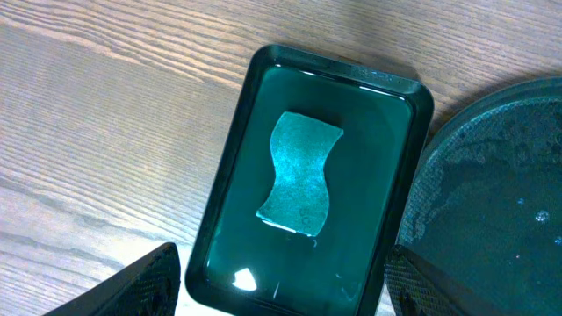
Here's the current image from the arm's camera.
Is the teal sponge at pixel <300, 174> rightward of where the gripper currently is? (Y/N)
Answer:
Y
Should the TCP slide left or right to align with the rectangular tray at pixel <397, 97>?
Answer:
right
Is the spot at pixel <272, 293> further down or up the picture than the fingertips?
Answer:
down
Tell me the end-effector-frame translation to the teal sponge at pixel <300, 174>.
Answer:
right by 0.018 m, down by 0.070 m, forward by 0.183 m
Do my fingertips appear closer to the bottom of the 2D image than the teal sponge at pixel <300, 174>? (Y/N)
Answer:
Y
